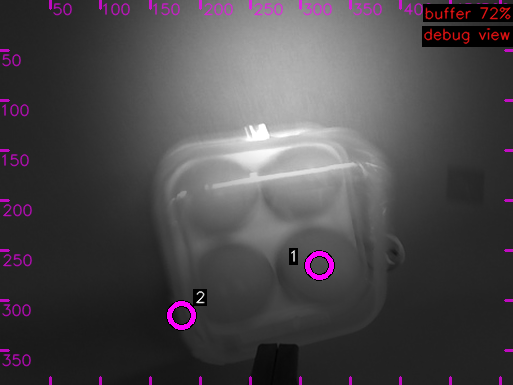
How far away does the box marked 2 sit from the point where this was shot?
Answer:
I'd estimate 0.213 m.
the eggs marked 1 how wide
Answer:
The eggs marked 1: about 0.042 m.
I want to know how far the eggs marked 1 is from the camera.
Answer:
Approximately 0.210 m.
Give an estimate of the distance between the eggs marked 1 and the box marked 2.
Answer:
It's about 0.075 m.
